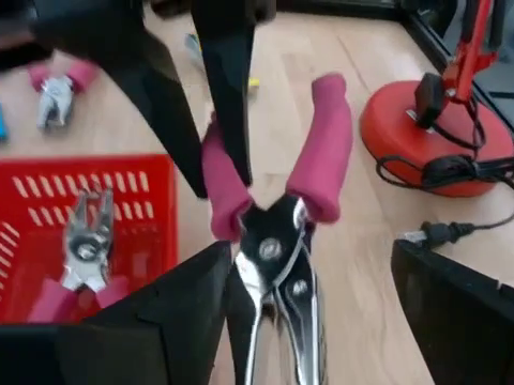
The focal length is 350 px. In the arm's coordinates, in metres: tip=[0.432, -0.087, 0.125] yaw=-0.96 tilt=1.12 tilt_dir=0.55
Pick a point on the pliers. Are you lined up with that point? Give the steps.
Pliers: pixel (272, 292)
Where the gripper would land, going straight down: (310, 252)
Gap right in the picture ≈ -0.012 m
Gap up in the picture ≈ -0.016 m
Picture right, in the arm's axes = (cos(yaw), sin(yaw)) = (cos(-0.96), sin(-0.96)) = (0.574, -0.819)
Picture up, in the arm's axes = (-sin(yaw), cos(yaw)) = (0.819, 0.574)
Move = gap right * picture right + gap up * picture up = -0.012 * (0.574, -0.819) + (-0.016) * (0.819, 0.574) = (-0.020, 0.001) m
Goal = tip + move = (0.432, -0.087) + (-0.020, 0.001) = (0.412, -0.086) m
Length of the move = sqrt((-0.020)^2 + 0.001^2) = 0.02002 m
Lined up (within 0.02 m)? 0.02002 >= 0.02, so no
